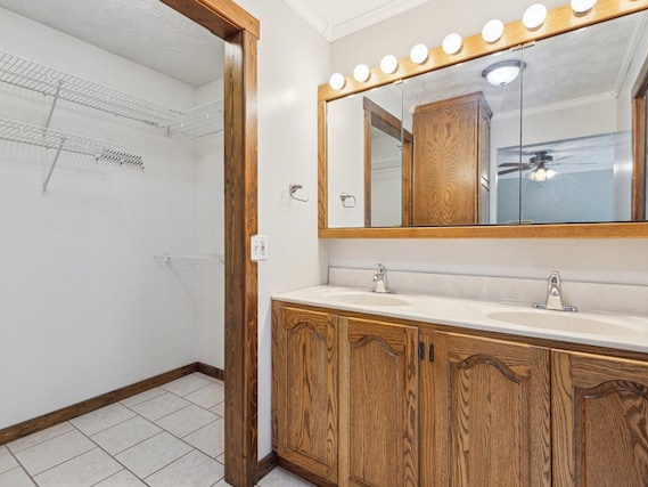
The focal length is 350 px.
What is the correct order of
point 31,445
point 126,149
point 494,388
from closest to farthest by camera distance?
point 494,388, point 31,445, point 126,149

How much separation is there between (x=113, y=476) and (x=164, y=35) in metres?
2.55

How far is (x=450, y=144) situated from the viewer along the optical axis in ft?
5.98

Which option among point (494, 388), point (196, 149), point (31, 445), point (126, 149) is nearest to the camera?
point (494, 388)

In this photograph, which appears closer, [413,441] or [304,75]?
[413,441]

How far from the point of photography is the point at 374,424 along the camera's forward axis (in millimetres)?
1438

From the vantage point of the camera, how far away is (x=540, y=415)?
43.7 inches

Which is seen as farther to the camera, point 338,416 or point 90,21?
point 90,21

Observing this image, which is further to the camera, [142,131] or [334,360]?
[142,131]

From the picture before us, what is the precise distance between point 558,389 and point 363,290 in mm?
1106

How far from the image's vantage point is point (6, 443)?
6.24 ft

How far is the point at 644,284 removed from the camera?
146 centimetres

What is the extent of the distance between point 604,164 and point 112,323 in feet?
9.77

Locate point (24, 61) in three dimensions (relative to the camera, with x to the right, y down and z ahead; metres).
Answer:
(-1.61, -0.98, 1.79)

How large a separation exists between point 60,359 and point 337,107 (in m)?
2.38

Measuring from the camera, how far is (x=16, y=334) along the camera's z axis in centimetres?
196

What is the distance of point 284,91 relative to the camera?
1.87m

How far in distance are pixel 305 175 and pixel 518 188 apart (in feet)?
3.57

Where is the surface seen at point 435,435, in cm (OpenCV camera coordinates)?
(41, 70, 129)

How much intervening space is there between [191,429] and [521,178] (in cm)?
231

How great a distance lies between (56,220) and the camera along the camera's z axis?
2.13 metres

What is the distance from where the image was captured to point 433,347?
130 cm

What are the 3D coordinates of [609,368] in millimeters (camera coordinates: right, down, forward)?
(810, 356, 1020)
